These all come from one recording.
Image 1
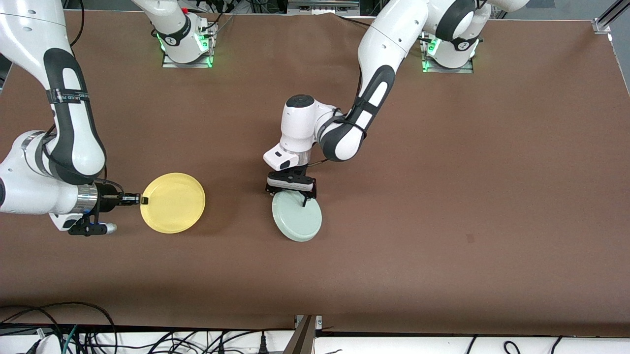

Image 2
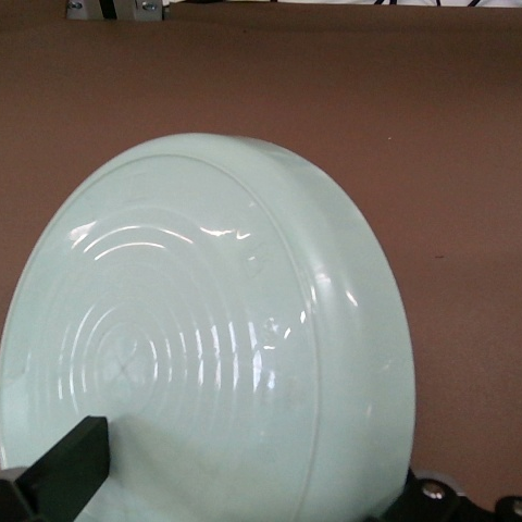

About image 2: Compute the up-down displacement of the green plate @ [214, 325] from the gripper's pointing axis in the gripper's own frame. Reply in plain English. From the hand camera's perspective, the green plate @ [214, 325] is offset from the gripper centerline by 48 millimetres up.
